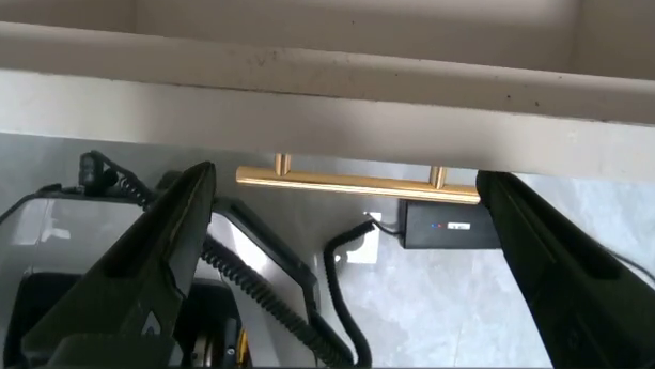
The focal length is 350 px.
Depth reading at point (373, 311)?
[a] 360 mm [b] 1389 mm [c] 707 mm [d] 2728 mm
c

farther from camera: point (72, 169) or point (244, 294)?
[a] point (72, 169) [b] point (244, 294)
a

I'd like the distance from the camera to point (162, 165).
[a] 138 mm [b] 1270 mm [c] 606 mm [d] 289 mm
c

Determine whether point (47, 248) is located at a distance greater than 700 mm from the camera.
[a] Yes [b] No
b

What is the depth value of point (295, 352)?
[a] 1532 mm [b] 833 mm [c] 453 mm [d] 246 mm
c

